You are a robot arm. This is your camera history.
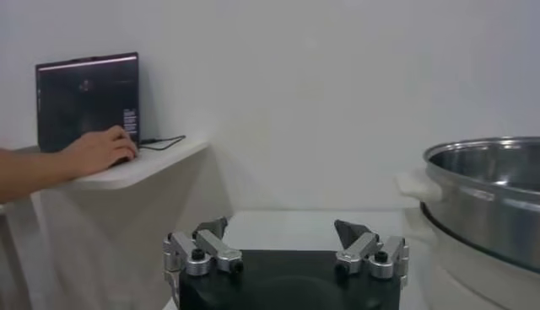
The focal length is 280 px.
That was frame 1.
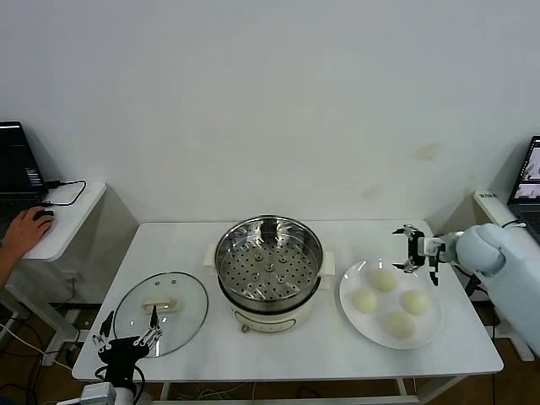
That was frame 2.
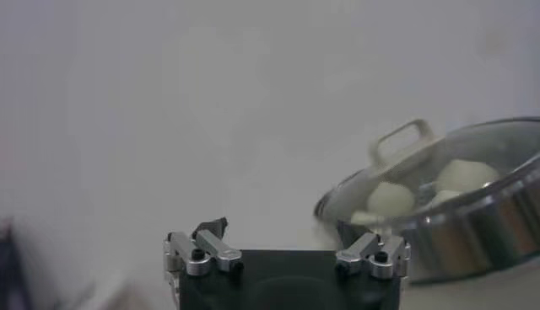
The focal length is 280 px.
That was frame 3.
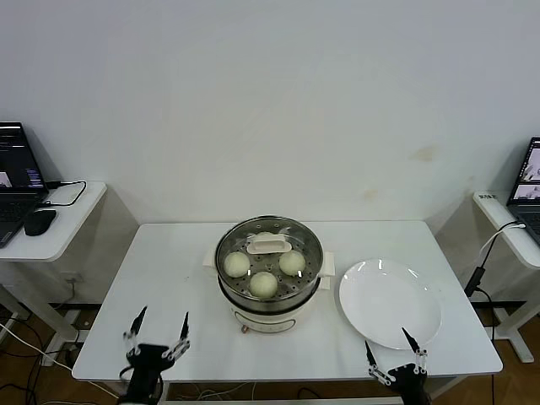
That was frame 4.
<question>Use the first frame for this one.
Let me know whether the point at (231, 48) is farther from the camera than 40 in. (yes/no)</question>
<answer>No</answer>
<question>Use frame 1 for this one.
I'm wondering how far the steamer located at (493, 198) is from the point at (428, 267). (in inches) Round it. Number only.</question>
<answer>7</answer>
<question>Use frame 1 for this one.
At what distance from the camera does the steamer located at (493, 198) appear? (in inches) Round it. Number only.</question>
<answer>10</answer>
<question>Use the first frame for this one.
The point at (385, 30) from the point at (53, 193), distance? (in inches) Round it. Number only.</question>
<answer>45</answer>
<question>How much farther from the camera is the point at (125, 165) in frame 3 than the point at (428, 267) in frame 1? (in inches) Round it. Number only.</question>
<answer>12</answer>
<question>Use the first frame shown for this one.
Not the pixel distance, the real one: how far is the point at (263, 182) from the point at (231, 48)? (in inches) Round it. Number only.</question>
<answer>15</answer>
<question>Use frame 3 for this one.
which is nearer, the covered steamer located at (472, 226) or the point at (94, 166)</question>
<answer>covered steamer located at (472, 226)</answer>
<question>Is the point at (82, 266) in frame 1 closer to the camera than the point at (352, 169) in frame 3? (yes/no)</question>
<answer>No</answer>
